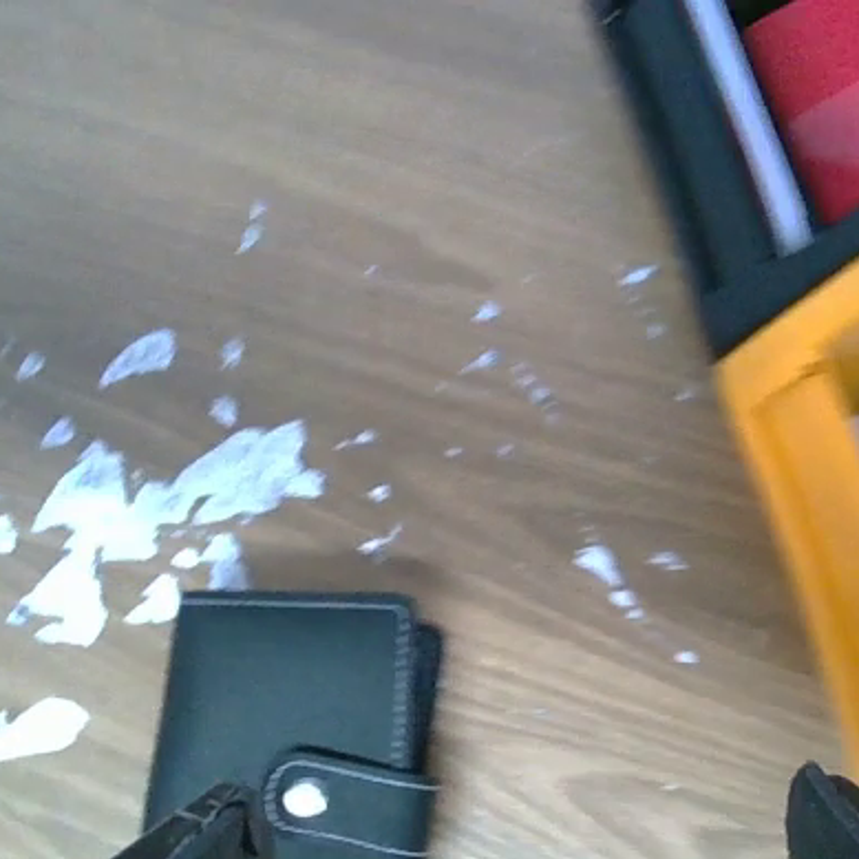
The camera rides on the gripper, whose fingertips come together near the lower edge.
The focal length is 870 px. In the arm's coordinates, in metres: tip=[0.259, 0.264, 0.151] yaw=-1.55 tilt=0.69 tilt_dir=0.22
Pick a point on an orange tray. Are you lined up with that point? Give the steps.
Orange tray: pixel (811, 553)
Spot straight below the gripper: (617, 764)
Gap right in the image ≈ 0.049 m
Gap up in the image ≈ 0.049 m
Image right, in the arm's axes = (cos(yaw), sin(yaw)) = (cos(-1.55), sin(-1.55)) = (0.021, -1.000)
Image up, in the arm's axes = (-sin(yaw), cos(yaw)) = (1.000, 0.021)
Move = gap right * image right + gap up * image up = 0.049 * (0.021, -1.000) + 0.049 * (1.000, 0.021) = (0.050, -0.048) m
Target = tip + move = (0.259, 0.264) + (0.050, -0.048) = (0.309, 0.216) m
Distance to move = sqrt(0.050^2 + (-0.048)^2) = 0.069 m
Lined up (within 0.02 m)? 0.069 >= 0.02, so no
